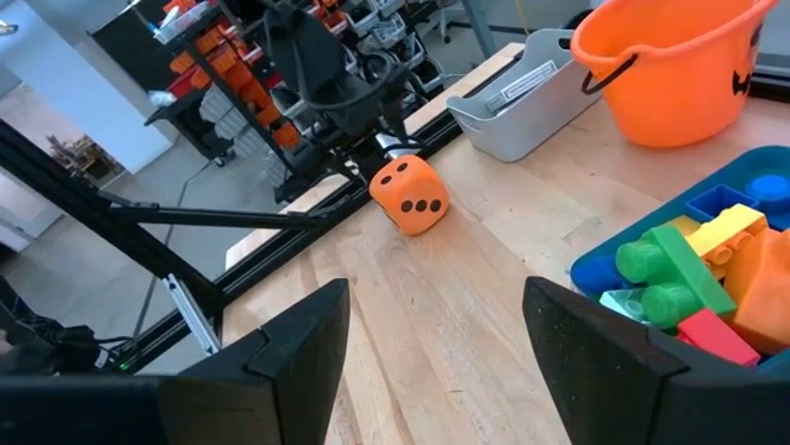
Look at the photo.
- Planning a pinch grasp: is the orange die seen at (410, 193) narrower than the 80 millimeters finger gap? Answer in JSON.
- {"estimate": false}
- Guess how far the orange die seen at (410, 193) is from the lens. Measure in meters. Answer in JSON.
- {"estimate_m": 0.512}
